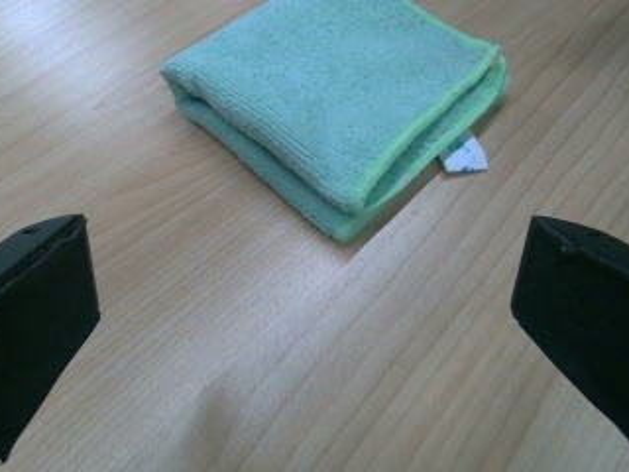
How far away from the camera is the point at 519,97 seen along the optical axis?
0.729 ft

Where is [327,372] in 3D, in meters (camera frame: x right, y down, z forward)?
(0.004, 0.048, 0.152)

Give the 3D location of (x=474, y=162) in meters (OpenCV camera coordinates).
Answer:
(0.071, -0.033, 0.197)

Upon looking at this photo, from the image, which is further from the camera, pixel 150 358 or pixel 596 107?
pixel 596 107

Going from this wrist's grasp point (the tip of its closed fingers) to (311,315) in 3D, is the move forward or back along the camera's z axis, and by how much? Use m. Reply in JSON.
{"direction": "forward", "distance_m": 0.051}

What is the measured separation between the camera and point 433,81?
0.646 ft

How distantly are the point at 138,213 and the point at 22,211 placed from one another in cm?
5.4

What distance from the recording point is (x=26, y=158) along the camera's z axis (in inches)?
7.72

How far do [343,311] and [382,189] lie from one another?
0.051m

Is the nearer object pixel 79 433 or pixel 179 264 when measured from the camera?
pixel 79 433

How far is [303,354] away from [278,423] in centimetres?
2.5

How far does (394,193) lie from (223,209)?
0.238 feet

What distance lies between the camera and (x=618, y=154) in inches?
8.10

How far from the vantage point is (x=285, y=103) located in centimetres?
18.0

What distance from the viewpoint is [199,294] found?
0.542ft

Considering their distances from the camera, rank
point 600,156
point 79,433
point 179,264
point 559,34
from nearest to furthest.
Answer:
point 79,433, point 179,264, point 600,156, point 559,34

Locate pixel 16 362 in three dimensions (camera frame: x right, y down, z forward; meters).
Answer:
(-0.045, 0.019, 0.060)

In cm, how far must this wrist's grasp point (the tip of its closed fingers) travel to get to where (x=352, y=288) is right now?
6.1

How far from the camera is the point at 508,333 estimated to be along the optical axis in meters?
0.162

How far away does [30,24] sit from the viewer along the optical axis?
0.247 meters

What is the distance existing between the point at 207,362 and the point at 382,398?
0.206 feet

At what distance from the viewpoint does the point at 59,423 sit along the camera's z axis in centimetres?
14.0

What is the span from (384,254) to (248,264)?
0.181ft

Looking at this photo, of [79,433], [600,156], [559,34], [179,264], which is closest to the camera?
[79,433]

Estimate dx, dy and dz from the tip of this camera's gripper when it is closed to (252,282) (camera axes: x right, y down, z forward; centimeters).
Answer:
(-2.5, 1.6, 5.6)

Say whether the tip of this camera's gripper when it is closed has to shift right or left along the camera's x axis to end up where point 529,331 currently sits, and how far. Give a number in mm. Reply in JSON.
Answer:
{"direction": "right", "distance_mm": 41}
